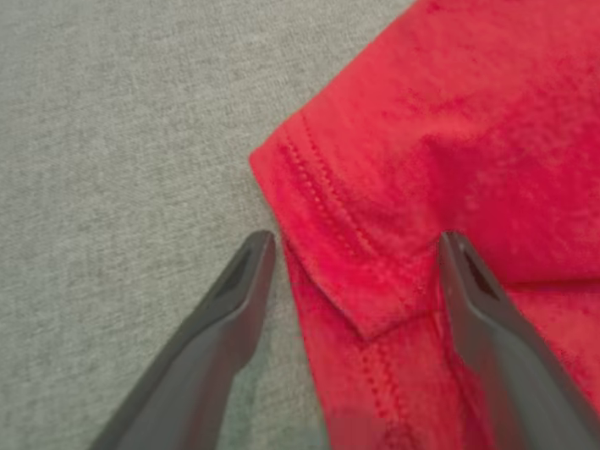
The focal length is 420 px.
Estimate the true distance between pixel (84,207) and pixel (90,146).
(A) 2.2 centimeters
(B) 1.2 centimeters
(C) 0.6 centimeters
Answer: (A) 2.2 centimeters
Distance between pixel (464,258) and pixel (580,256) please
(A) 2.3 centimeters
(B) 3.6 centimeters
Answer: (A) 2.3 centimeters
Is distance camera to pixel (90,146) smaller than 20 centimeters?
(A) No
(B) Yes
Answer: (B) Yes
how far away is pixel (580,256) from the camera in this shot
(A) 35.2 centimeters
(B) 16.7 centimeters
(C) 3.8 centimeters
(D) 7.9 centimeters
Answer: (D) 7.9 centimeters
